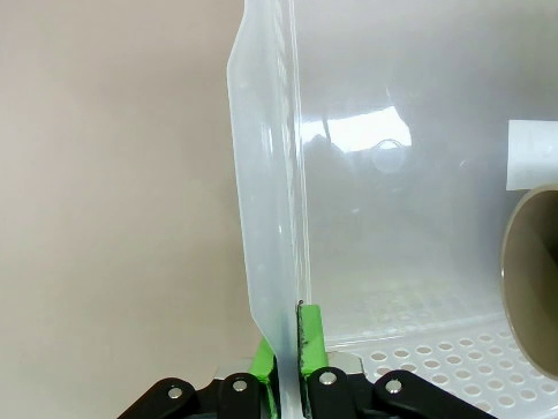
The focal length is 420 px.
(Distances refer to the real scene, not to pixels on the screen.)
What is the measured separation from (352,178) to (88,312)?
0.668 ft

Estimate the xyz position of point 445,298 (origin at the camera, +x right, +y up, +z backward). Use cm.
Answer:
(9.7, -5.2, -22.6)

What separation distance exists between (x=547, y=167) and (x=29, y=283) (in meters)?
0.354

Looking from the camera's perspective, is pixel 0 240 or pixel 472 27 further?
pixel 0 240

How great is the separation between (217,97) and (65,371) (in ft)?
0.818

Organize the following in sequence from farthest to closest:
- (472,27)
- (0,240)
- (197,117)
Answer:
(0,240) > (197,117) > (472,27)

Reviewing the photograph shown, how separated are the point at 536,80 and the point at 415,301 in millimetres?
141

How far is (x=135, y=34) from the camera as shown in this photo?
0.699 ft

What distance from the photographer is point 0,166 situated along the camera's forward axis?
248 millimetres

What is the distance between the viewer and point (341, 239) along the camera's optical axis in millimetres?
219

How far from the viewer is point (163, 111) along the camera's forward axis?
22.4cm

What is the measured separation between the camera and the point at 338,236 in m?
0.218

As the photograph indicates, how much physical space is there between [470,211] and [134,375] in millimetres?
254

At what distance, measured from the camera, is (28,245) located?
0.262 metres

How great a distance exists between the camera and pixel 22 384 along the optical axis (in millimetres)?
308

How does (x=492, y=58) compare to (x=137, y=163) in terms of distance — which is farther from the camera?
(x=137, y=163)

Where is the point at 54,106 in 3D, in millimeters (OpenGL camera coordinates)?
(-141, 64, -231)

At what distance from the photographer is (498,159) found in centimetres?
20.3

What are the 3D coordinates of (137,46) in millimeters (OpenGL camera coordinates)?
(-80, 92, -215)

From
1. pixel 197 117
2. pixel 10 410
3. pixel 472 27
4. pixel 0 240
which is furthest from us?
pixel 10 410

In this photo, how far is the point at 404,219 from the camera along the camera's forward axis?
215mm

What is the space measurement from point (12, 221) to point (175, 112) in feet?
0.502

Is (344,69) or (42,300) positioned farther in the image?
(42,300)
